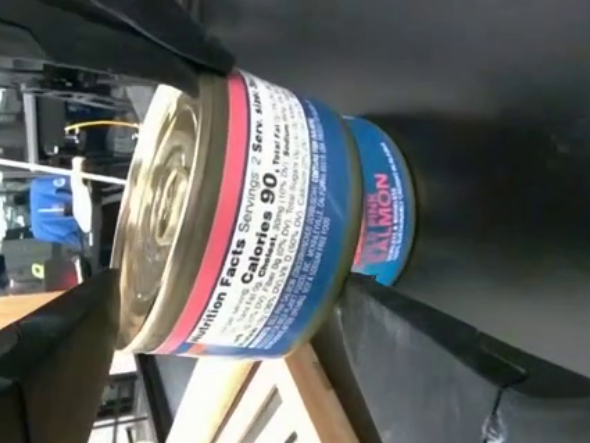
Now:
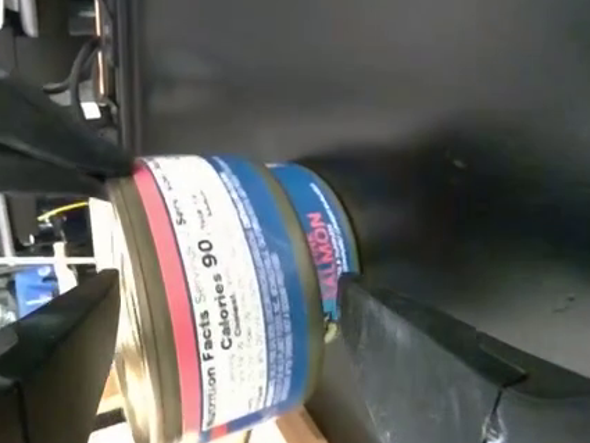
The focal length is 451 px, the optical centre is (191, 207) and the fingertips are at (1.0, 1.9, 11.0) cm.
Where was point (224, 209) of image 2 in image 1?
[300, 153]
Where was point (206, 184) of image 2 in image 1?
[292, 120]
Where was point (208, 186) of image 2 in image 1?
[294, 124]
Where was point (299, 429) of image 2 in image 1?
[308, 374]
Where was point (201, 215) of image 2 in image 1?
[278, 151]
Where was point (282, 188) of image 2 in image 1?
[355, 143]
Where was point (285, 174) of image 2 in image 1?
[357, 128]
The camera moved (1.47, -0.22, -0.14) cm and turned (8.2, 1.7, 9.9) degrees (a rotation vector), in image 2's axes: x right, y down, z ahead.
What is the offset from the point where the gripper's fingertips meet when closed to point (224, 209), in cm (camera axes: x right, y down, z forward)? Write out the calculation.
In image 1: (300, 153)
Lens distortion: small
Corrected for the turn = (300, 153) rotated by (-8.2, -1.7, -9.9) degrees = (280, 201)
Parallax in x = 280 - 224 = 56 px
Pixels from centre = 280 - 191 = 89 px
Depth = (focal length * move right - pixels from centre * move ahead) / parallax = (451 * 1.47 - 89 * (-0.14)) / 56 = (662.97 - (-12.46)) / 56 = 675.43 / 56 = 12.1 cm
Right of the camera = (x - centre x) * depth / focal length = (224 - 191) * 12.1 / 451 = 0.9 cm
Down from the camera = (y - centre y) * depth / focal length = (209 - 207) * 12.1 / 451 = 0.1 cm
Offset = (right, down, depth) - fingertips = (0.9, 0.1, 12.1) - (1.0, 1.9, 11.0) = (-0.1, -1.8, 1.1) cm
Between the fingers? no
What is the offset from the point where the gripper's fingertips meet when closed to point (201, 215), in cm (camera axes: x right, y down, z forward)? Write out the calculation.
In image 1: (278, 151)
Lens distortion: small
Corrected for the turn = (278, 151) rotated by (-8.2, -1.7, -9.9) degrees = (258, 203)
Parallax in x = 258 - 201 = 57 px
Pixels from centre = 258 - 191 = 67 px
Depth = (focal length * move right - pixels from centre * move ahead) / parallax = (451 * 1.47 - 67 * (-0.14)) / 57 = (662.97 - (-9.38)) / 57 = 672.35 / 57 = 11.8 cm
Right of the camera = (x - centre x) * depth / focal length = (201 - 191) * 11.8 / 451 = 0.3 cm
Down from the camera = (y - centre y) * depth / focal length = (215 - 207) * 11.8 / 451 = 0.2 cm
Offset = (right, down, depth) - fingertips = (0.3, 0.2, 11.8) - (1.0, 1.9, 11.0) = (-0.7, -1.7, 0.8) cm
Between the fingers? maybe
